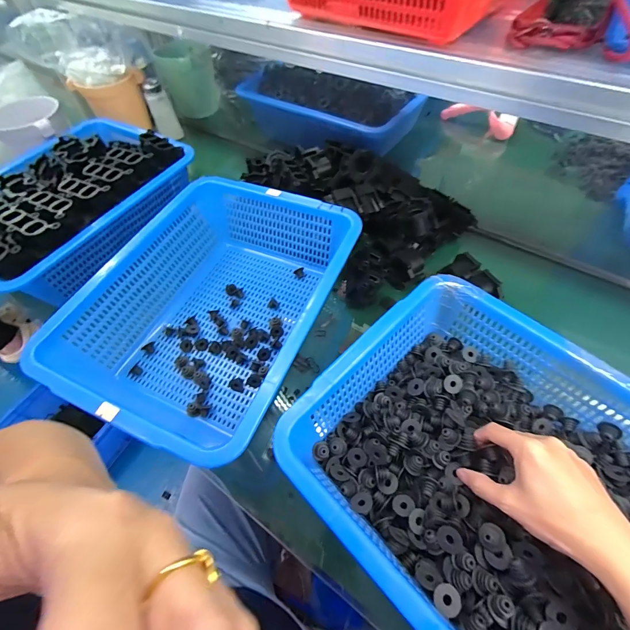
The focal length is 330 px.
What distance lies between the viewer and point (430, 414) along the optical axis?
1.231 ft

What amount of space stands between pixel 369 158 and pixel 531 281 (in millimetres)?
547

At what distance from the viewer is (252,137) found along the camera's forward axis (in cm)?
101.0

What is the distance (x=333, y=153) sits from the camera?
0.613m

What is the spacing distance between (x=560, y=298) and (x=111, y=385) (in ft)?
3.109

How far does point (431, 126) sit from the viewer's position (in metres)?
0.844

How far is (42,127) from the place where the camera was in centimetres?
63.4

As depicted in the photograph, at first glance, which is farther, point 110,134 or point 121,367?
point 110,134

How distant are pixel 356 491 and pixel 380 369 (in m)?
0.142

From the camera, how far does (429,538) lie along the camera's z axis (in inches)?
12.08

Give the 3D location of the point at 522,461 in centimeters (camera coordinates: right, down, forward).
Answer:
(17.4, 12.3, 27.7)

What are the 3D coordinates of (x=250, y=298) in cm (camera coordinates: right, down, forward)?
(-10.8, -2.8, 55.6)

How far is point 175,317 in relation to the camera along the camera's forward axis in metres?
0.548

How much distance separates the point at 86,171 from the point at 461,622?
744 millimetres

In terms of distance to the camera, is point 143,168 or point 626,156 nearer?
point 143,168

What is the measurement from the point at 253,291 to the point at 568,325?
30.00 inches

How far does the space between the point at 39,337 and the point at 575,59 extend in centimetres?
66.7

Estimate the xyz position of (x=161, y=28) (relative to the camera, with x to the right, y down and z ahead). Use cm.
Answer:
(-24.9, -46.5, 53.5)

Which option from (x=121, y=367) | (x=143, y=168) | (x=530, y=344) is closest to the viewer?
(x=530, y=344)

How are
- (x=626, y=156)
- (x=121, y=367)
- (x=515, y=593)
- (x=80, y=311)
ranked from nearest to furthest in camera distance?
1. (x=515, y=593)
2. (x=80, y=311)
3. (x=121, y=367)
4. (x=626, y=156)

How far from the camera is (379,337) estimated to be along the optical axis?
1.254 ft

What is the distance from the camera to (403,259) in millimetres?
534

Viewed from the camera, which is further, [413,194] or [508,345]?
[413,194]
